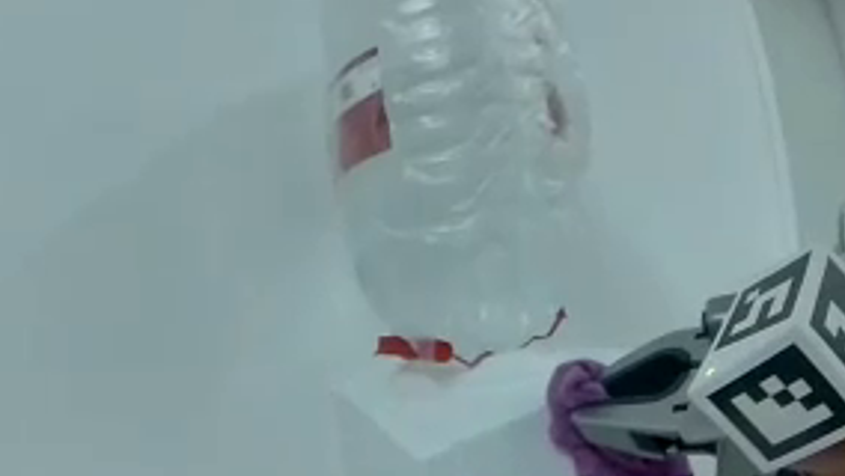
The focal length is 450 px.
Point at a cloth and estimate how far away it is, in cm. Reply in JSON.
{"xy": [599, 462], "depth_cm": 31.2}
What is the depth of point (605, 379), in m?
0.325
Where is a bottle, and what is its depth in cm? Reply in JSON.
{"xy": [453, 141], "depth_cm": 38.0}
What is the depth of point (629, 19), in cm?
95.0
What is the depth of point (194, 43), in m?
0.598
